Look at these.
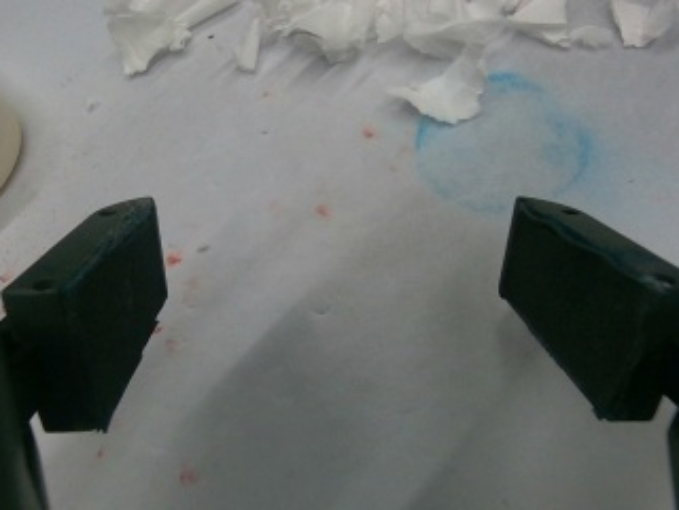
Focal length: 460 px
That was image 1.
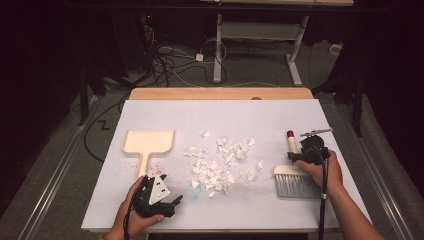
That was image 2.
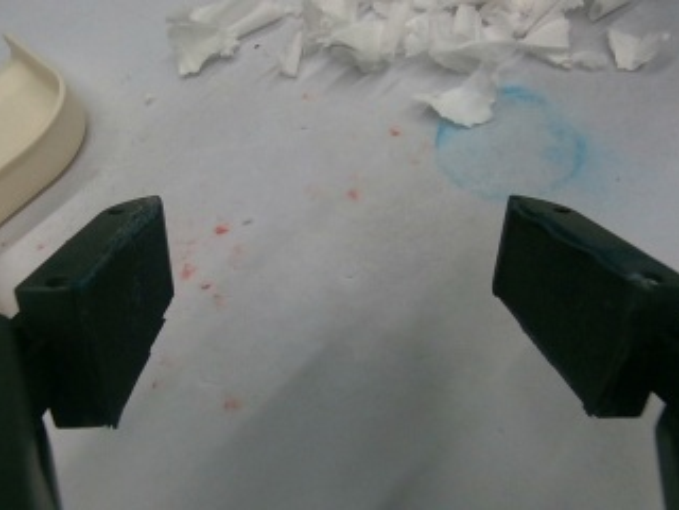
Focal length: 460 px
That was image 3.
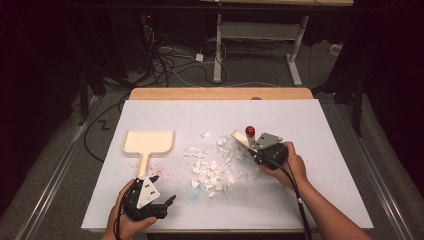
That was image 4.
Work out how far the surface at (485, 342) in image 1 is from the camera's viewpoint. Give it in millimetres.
It's roughly 107 millimetres from the lens.

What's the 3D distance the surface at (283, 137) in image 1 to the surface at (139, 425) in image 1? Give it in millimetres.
Around 93 millimetres.

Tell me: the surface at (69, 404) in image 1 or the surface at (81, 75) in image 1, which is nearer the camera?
That's the surface at (69, 404) in image 1.

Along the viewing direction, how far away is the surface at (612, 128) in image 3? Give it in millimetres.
The depth is 149 millimetres.

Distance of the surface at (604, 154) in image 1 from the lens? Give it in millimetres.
Depth: 123 millimetres.

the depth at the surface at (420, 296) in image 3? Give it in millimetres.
About 130 millimetres from the camera.

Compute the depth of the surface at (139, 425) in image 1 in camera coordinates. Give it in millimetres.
Around 111 millimetres.

